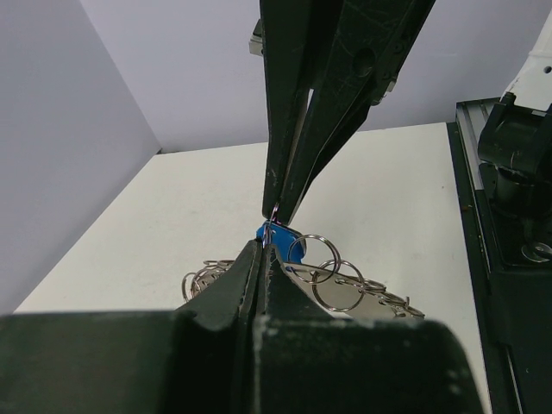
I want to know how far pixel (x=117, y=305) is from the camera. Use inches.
In camera coordinates, pixel (x=117, y=305) has a depth of 20.4 in.
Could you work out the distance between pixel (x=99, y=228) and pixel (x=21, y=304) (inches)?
The direct distance between pixel (x=99, y=228) and pixel (x=21, y=304) works out to 7.4 in.
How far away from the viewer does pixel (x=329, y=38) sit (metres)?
Relative to the camera, pixel (x=329, y=38) sits at a depth of 0.127 m.
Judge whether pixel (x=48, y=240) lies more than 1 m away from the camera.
no
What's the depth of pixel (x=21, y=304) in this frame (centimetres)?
From the viewpoint of this photo, pixel (x=21, y=304) is 58.1 cm away.
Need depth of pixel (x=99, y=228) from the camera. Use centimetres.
From the lens, pixel (x=99, y=228) is about 69.6 cm away.
